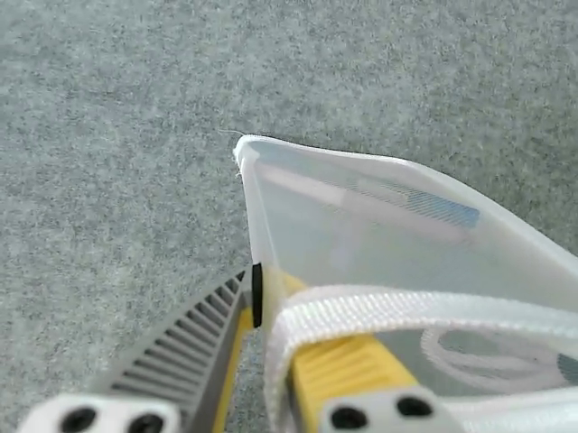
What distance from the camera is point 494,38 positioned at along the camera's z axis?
0.337m

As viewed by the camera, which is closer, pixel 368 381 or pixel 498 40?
pixel 368 381

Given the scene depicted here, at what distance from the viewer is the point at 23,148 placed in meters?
0.281

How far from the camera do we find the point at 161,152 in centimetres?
29.4

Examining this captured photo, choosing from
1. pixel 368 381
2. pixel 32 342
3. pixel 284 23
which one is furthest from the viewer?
pixel 284 23

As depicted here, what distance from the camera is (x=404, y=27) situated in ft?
1.069

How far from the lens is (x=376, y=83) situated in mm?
320

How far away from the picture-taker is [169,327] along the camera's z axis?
0.310 ft

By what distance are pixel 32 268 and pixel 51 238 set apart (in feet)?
0.077

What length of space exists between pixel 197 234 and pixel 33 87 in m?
0.151

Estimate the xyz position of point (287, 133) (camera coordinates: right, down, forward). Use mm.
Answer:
(5, -60, 308)

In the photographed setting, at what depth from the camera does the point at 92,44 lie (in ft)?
0.955

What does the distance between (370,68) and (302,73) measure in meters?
0.055

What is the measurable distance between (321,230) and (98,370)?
18.0 cm

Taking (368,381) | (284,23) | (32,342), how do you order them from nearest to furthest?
1. (368,381)
2. (32,342)
3. (284,23)

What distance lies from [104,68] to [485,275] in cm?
29.4

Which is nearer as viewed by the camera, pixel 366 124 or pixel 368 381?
pixel 368 381

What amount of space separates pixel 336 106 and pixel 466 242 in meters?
0.136

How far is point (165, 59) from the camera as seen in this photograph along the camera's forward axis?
29.8 centimetres

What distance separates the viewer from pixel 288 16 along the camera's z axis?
313 millimetres

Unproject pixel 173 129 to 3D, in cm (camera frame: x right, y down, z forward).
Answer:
(-7.7, -6.0, 29.6)

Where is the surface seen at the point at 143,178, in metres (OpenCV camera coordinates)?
(-0.098, -0.025, 0.292)

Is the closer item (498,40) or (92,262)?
(92,262)
